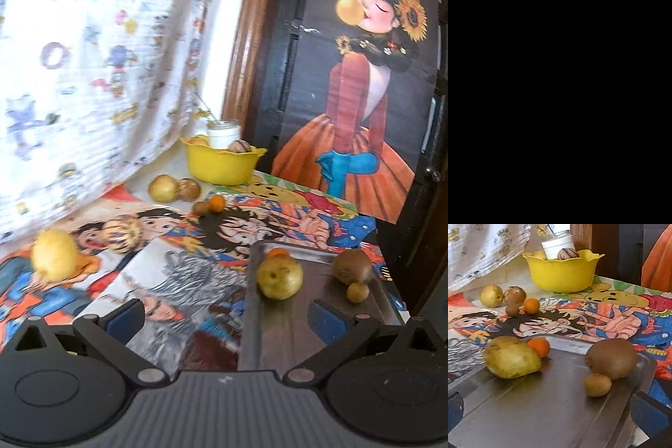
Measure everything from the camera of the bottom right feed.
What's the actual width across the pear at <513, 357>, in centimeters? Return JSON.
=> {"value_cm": 5.8}
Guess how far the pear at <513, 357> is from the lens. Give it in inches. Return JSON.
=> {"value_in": 11.4}
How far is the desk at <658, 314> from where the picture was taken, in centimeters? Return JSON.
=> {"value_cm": 43.4}
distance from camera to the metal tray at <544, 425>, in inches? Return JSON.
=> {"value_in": 9.3}
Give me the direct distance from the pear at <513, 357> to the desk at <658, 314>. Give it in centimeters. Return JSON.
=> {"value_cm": 28.5}
